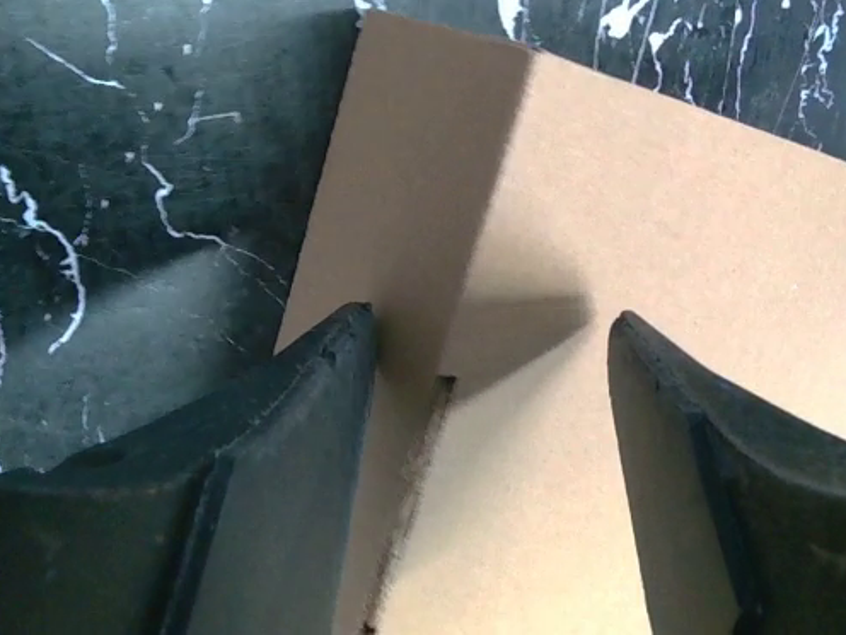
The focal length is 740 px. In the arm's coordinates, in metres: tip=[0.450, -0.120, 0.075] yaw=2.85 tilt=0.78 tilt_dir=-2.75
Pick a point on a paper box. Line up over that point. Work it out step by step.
Paper box: pixel (541, 198)
Spot straight below the gripper: (488, 320)
Offset right in the picture ~ 0.005 m
Offset up in the picture ~ 0.028 m
Picture right, in the arm's axes = (cos(yaw), sin(yaw)) = (cos(2.85), sin(2.85)) = (-0.958, 0.287)
Picture up, in the arm's axes = (-sin(yaw), cos(yaw)) = (-0.287, -0.958)
Move = offset right * picture right + offset up * picture up = 0.005 * (-0.958, 0.287) + 0.028 * (-0.287, -0.958) = (-0.013, -0.025) m
Goal = tip + move = (0.450, -0.120) + (-0.013, -0.025) = (0.437, -0.145) m
Length of the move = sqrt((-0.013)**2 + (-0.025)**2) = 0.028 m
Lined up before the move (within 0.02 m)? 0.028 >= 0.02, so no
